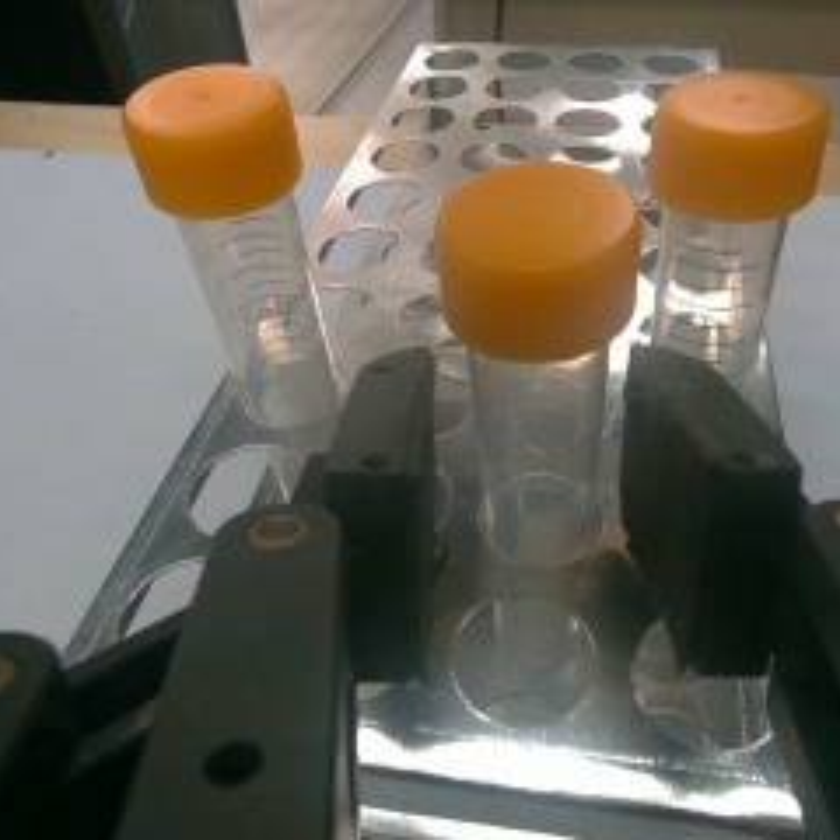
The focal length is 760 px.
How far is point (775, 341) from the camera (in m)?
0.26
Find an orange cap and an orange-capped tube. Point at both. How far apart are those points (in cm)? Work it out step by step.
Orange cap: pixel (211, 124), depth ≈ 9.1 cm
Orange-capped tube: pixel (540, 218), depth ≈ 7.3 cm
Gap across the image ≈ 4.1 cm
Depth gap = 9.1 − 7.3 = 1.8 cm
Total distance = √(gap across the image² + depth gap²) = √(4.1² + 1.8²) = 4.5 cm
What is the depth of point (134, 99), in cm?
9.5
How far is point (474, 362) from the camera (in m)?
0.08
